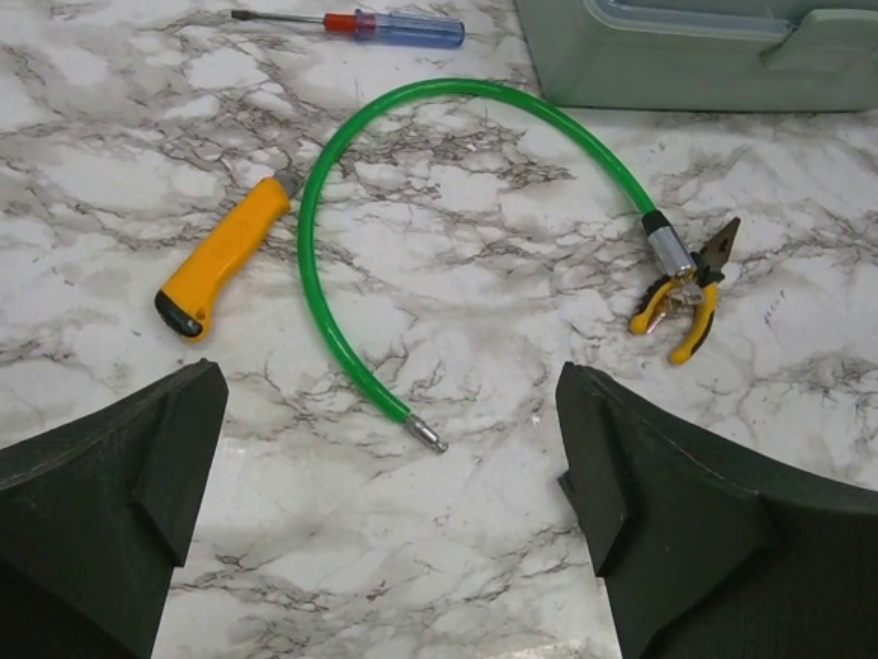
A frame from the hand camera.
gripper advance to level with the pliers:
22.0 cm.
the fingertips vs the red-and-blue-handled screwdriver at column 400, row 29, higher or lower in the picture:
Lower.
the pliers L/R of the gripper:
Right.
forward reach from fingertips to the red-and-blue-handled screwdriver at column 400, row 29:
41.6 cm.
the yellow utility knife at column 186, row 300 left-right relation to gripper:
Left.
